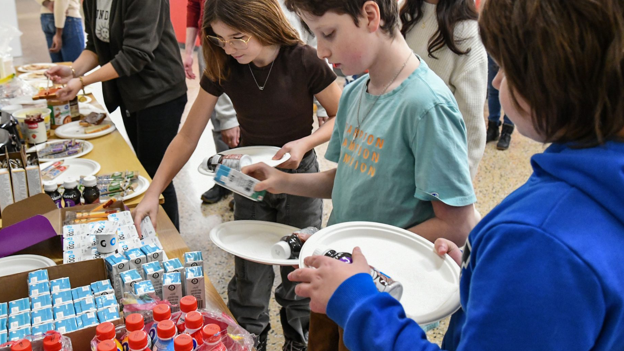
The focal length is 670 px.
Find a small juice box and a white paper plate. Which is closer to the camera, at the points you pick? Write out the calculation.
Small juice box: pixel (238, 182), depth ~ 136.3 cm
White paper plate: pixel (397, 265), depth ~ 107.2 cm
Depths: 107.2 < 136.3
Closer: white paper plate
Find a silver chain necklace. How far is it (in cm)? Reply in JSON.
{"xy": [378, 99], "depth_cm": 120.2}
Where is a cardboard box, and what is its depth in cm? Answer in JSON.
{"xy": [8, 295], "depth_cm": 110.7}
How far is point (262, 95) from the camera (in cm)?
163.4
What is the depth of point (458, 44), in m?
1.957
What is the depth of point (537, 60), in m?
0.683
